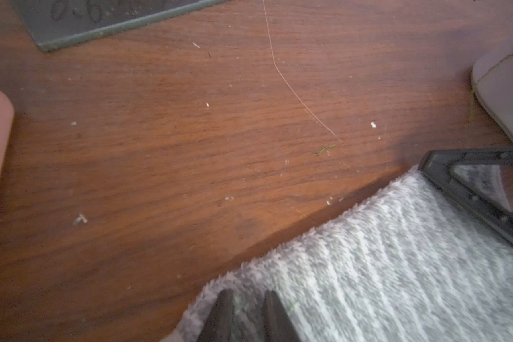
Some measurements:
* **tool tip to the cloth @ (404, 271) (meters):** 0.10
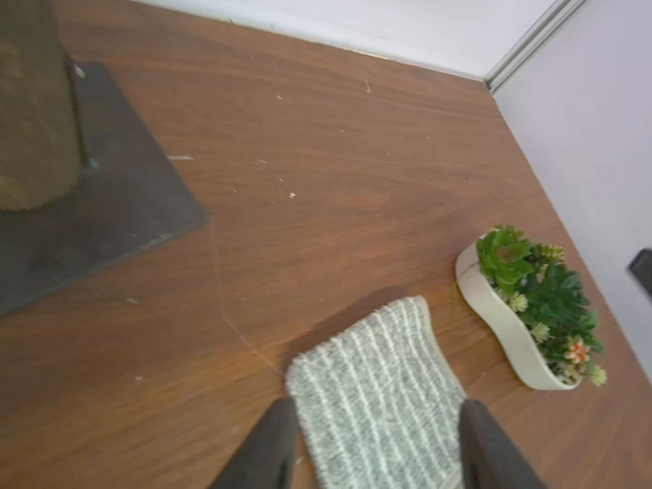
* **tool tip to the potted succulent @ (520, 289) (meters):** 0.27
